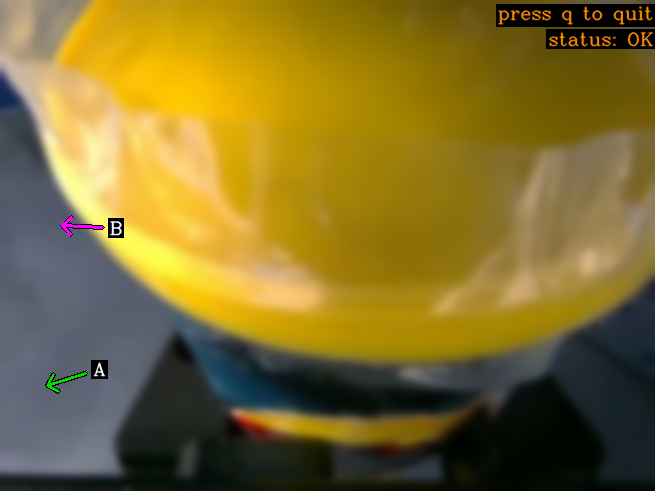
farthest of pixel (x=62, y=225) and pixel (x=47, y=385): Pixel (x=62, y=225)
